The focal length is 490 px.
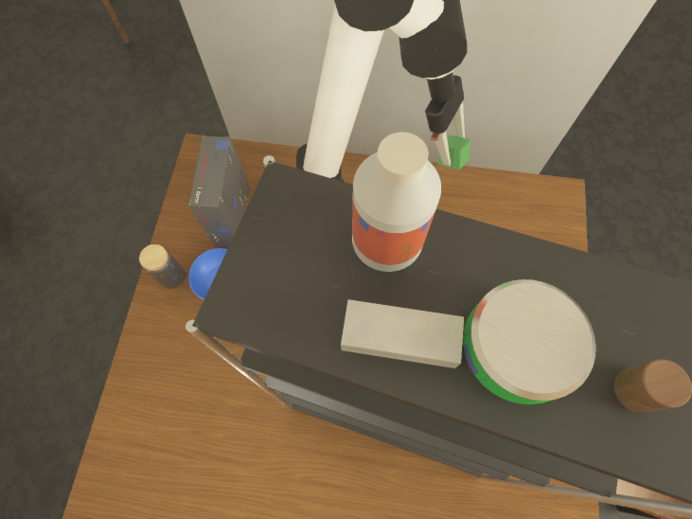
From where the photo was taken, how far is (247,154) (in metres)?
1.275

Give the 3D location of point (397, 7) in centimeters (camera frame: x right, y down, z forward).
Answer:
(6.6, -33.0, 63.7)

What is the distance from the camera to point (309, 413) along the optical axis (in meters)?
1.015

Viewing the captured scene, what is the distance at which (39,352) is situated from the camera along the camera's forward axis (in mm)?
1953

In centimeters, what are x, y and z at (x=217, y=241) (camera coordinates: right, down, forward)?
(-30.5, -4.1, 114.2)

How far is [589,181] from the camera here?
224.1 centimetres

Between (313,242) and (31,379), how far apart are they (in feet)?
6.590

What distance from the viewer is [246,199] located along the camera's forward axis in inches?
47.64

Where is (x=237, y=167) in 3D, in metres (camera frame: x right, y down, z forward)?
(-0.249, -0.210, 1.103)

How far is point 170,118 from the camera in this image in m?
2.384

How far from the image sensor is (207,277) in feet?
3.750

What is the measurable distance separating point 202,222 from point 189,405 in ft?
1.299

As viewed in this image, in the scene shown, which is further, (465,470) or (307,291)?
(465,470)

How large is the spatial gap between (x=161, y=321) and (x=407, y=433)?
0.676 m

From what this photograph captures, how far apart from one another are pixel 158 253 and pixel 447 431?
0.750 m

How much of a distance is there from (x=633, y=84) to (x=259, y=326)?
2714mm

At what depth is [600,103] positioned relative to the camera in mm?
2404

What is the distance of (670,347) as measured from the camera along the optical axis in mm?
369

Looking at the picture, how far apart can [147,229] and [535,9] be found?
1745 mm
